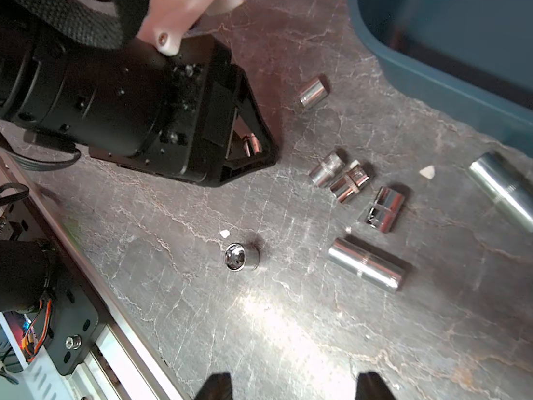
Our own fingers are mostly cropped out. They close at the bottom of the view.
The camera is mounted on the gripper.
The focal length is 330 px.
You point straight at the dark teal storage box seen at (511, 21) after moving 5.5 inches to the right and 3.7 inches up.
From the look of it, the dark teal storage box is 8.1 inches from the camera.
